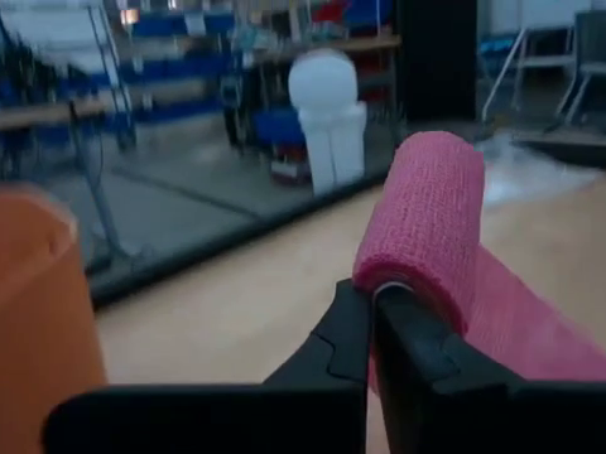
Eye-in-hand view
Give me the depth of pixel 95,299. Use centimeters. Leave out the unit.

34.9

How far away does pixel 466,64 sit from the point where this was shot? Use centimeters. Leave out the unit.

432.1

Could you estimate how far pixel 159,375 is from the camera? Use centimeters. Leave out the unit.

27.0

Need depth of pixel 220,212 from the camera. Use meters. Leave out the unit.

2.869

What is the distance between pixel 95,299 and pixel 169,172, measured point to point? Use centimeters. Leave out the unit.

398.1

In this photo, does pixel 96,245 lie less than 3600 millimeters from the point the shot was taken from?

Yes.

